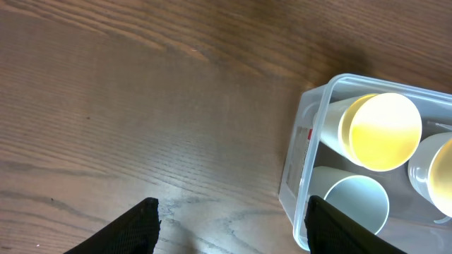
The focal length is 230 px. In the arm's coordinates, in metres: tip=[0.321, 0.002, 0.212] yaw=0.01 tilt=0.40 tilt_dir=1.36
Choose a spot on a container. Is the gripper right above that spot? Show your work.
Container: at (417, 230)
Where the gripper would land: (212, 141)
Gap right in the picture ≈ 0.319 m
Gap up in the picture ≈ -0.139 m
Picture right, in the arm's axes = (cos(yaw), sin(yaw)) = (cos(0.01), sin(0.01)) = (1.000, 0.010)
Picture up, in the arm's axes = (-sin(yaw), cos(yaw)) = (-0.010, 1.000)
Move = gap right × picture right + gap up × picture up = 0.319 × (1.000, 0.010) + (-0.139) × (-0.010, 1.000) = (0.320, -0.136) m
New position = tip + move = (0.321, 0.002) + (0.320, -0.136) = (0.641, -0.134) m
Length of the move = √(0.320² + (-0.136)²) = 0.348 m
Lined up (within 0.02 m)? 0.348 ≥ 0.02, so no
